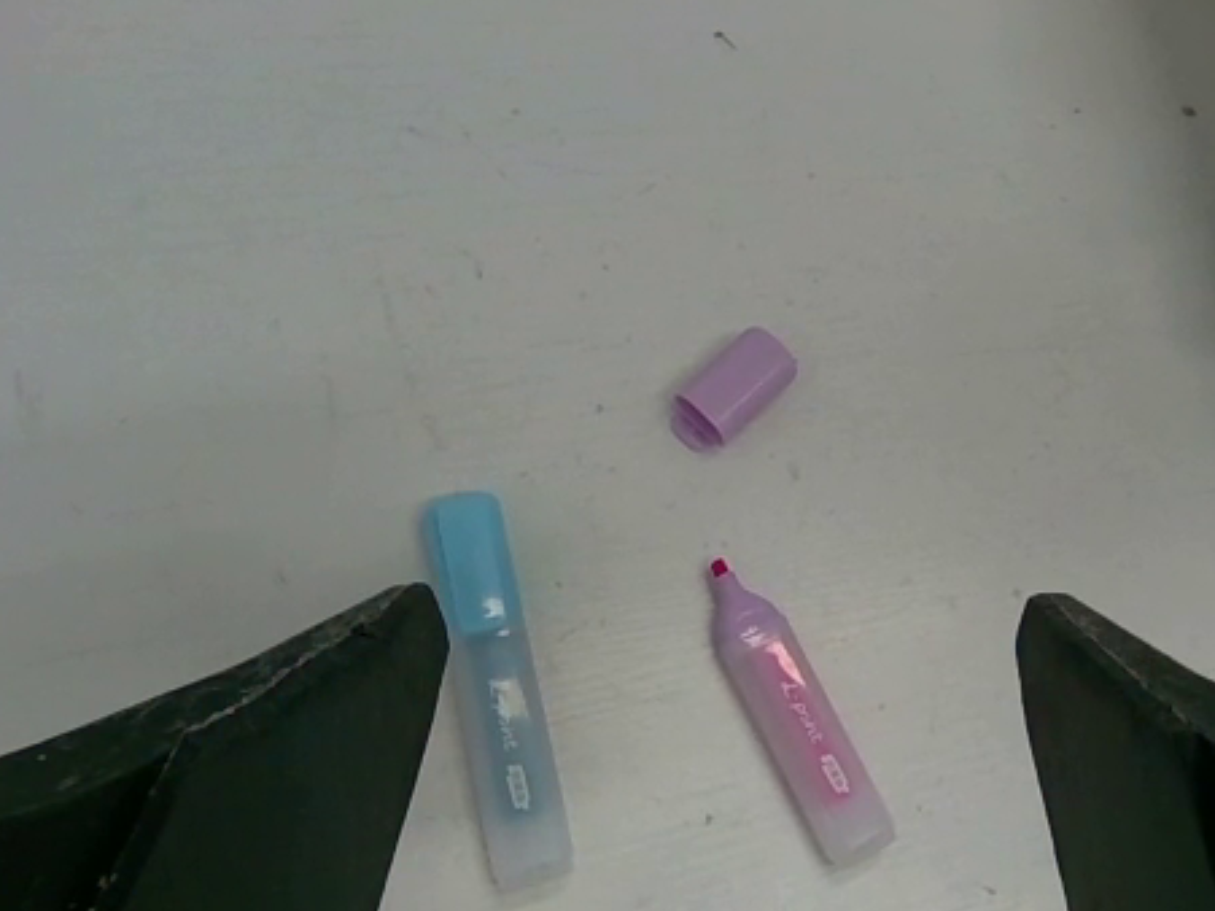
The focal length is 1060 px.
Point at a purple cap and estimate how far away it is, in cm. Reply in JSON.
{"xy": [750, 370], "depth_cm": 35.5}
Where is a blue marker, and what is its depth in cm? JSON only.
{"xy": [505, 734], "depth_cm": 30.8}
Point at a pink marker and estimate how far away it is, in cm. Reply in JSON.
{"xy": [758, 648], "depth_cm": 33.3}
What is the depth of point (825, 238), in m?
0.397
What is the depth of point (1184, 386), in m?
0.414
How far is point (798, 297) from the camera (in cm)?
38.6
